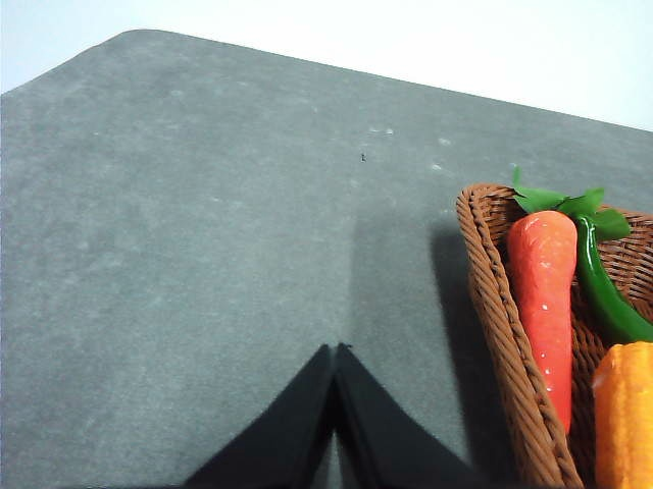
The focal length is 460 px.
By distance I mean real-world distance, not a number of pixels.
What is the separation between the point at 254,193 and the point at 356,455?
317 mm

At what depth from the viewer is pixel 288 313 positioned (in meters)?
0.283

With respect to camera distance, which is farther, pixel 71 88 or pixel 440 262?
pixel 71 88

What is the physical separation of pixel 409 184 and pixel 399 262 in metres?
0.122

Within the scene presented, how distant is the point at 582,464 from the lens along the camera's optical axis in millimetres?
229

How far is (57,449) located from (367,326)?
168 mm

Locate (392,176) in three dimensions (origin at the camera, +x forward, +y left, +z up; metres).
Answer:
(0.448, -0.051, 0.065)

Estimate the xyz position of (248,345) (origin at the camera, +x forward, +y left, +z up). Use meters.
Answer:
(0.258, 0.051, -0.057)

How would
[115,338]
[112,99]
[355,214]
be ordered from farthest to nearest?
[112,99]
[355,214]
[115,338]

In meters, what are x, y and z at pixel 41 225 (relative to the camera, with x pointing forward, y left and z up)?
(0.303, 0.194, 0.012)

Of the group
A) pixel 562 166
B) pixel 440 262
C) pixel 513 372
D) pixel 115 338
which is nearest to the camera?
pixel 513 372

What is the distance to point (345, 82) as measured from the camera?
0.652 m

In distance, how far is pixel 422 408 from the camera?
0.247 meters

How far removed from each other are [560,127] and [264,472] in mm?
701

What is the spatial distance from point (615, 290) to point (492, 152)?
0.281 meters

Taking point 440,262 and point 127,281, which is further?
point 440,262

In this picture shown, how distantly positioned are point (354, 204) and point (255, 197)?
0.274ft

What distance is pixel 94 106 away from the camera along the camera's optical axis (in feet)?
1.464

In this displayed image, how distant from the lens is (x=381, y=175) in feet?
1.464

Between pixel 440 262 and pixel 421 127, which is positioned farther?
pixel 421 127

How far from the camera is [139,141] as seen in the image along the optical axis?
410mm

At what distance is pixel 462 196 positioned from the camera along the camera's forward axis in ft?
1.016

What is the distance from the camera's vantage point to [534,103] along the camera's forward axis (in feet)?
2.339
